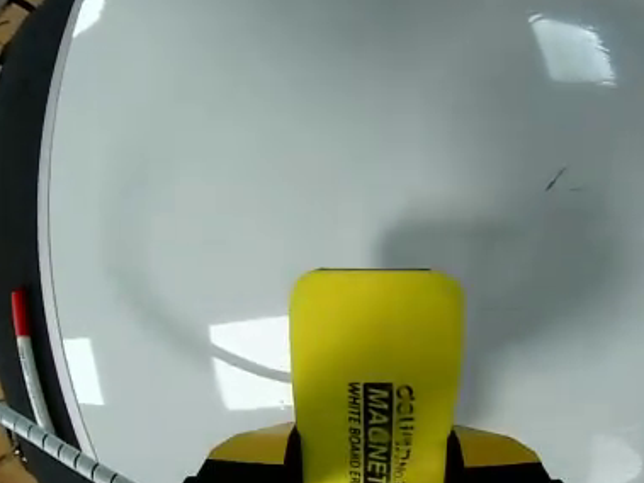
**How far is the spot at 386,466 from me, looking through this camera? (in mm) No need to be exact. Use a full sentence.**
The spot at 386,466 has a depth from the camera of 85 mm.

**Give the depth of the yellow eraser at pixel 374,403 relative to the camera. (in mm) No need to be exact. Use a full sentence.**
As far as I can tell, the yellow eraser at pixel 374,403 is 87 mm from the camera.

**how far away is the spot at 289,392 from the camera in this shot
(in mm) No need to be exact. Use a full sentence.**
The camera depth at the spot at 289,392 is 172 mm.

